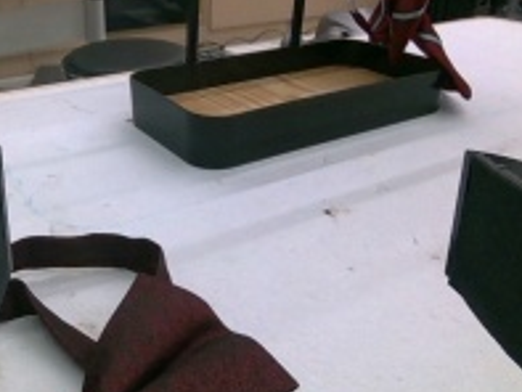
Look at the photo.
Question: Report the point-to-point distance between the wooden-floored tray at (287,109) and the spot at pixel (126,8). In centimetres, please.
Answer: 258.3

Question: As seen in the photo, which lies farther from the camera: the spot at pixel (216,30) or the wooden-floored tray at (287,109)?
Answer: spot at pixel (216,30)

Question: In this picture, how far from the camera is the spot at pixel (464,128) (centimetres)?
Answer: 37.9

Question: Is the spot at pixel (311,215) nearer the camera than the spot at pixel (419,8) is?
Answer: Yes.

